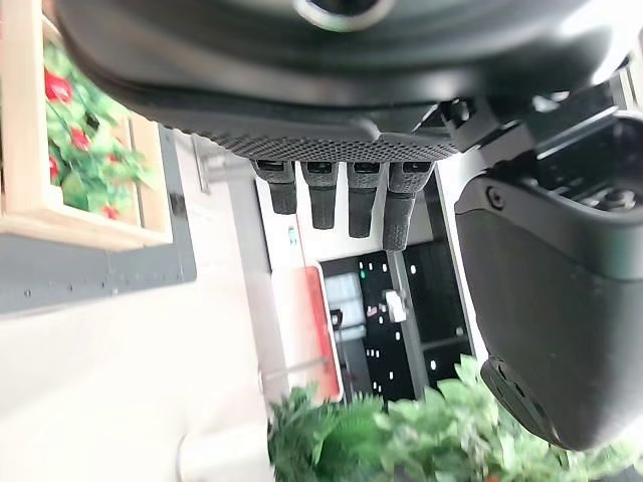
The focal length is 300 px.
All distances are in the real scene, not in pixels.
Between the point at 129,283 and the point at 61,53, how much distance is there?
17.94 inches

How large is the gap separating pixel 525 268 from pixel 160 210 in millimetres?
773

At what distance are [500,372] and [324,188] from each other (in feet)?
0.33

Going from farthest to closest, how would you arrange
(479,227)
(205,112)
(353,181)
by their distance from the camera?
(353,181), (479,227), (205,112)

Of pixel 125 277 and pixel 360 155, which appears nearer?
pixel 360 155

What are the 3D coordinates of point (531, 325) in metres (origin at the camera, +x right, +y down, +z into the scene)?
(0.045, 0.017, 0.071)

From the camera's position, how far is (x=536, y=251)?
0.204 ft

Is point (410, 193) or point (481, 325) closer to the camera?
point (481, 325)

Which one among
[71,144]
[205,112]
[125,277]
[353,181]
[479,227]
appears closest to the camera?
[205,112]

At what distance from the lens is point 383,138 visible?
0.08 meters

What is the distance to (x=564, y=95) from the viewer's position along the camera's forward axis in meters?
0.05

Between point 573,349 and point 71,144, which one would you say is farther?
point 71,144

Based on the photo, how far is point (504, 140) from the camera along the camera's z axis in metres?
0.06

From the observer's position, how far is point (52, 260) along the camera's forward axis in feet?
1.69

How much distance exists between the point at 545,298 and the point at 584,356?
13 millimetres

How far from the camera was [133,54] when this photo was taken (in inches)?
1.86

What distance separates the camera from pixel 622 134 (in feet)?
0.17

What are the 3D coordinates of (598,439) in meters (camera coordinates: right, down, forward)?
(0.056, 0.040, 0.066)

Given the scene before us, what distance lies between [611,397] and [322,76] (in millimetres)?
80

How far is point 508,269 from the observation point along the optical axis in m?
0.07

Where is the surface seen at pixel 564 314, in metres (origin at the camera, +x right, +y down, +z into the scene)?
(0.045, 0.012, 0.061)

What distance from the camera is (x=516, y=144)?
6.0 centimetres
